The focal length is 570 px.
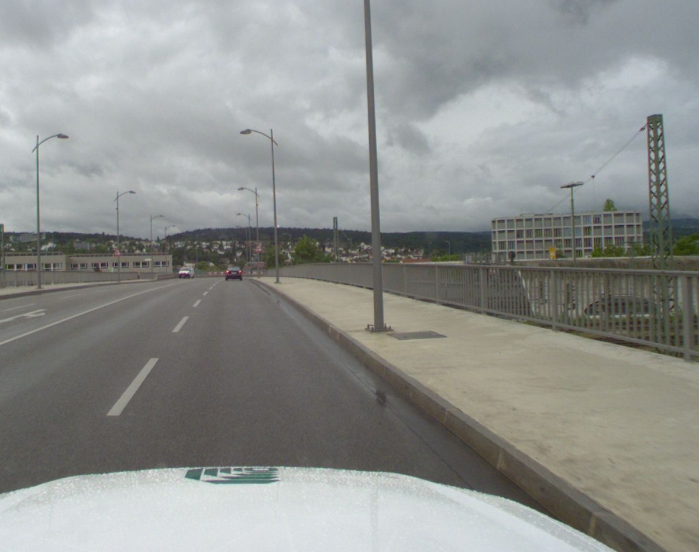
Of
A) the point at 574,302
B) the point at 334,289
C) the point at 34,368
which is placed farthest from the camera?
the point at 334,289

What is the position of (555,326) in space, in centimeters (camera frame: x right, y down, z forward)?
(297, 74, 951)

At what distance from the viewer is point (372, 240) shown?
10.1 m

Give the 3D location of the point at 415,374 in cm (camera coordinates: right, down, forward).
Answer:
(71, 116, 718)

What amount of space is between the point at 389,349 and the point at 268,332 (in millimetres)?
3490

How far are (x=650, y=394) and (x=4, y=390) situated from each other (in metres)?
6.75

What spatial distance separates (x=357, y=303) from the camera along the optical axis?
1588 cm

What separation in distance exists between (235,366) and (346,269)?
56.1 feet

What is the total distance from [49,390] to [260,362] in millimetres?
3100

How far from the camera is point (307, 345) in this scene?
393 inches

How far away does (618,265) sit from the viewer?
85730 millimetres

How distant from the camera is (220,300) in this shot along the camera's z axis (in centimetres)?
1939

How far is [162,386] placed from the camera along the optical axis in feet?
22.1

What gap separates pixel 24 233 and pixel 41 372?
26.1m

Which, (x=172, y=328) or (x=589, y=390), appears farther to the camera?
(x=172, y=328)

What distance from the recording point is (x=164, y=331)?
1127 cm

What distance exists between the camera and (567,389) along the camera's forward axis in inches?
252

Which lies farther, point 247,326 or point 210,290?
point 210,290

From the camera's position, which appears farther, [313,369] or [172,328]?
[172,328]

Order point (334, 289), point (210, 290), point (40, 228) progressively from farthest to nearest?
point (40, 228) → point (210, 290) → point (334, 289)

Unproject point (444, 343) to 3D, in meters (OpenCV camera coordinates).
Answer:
(1.33, 1.00, 9.19)

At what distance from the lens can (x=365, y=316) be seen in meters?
13.0

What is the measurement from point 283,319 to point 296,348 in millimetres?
3923
